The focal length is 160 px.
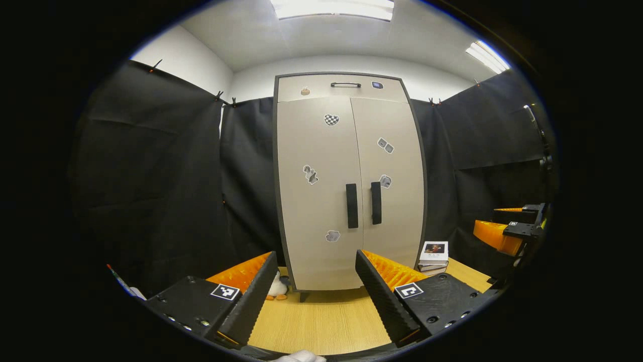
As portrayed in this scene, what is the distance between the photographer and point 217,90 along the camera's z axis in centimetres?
135.9

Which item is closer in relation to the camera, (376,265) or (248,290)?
(248,290)

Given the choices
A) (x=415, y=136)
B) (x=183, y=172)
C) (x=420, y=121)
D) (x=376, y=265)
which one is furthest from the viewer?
(x=420, y=121)

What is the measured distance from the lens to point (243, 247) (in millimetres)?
1046

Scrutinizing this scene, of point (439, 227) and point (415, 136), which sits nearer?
point (415, 136)

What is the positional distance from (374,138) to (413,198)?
0.260 m

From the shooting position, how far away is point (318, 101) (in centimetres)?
48.1

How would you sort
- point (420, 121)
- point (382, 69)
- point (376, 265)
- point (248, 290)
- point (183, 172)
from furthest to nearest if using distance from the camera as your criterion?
1. point (382, 69)
2. point (420, 121)
3. point (183, 172)
4. point (376, 265)
5. point (248, 290)

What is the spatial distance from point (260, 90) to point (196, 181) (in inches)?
59.04

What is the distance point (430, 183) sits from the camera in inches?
37.88

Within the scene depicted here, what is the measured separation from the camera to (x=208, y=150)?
2.975 ft

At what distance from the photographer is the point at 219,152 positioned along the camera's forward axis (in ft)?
3.450

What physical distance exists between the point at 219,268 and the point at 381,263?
3.823 feet

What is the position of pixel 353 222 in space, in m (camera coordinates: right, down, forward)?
(0.101, 0.132, 0.459)

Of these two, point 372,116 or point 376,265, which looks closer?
point 376,265

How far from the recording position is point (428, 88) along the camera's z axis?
139.7 cm

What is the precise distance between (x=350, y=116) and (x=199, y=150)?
0.950m

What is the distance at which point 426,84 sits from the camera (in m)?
1.401

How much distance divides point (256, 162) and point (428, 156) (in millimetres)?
1270

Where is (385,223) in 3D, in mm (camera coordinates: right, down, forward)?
(210, 147, 472)

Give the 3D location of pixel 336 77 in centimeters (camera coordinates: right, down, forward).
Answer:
(6.4, -47.5, 50.2)

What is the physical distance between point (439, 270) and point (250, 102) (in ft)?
5.914

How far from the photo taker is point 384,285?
0.261 ft
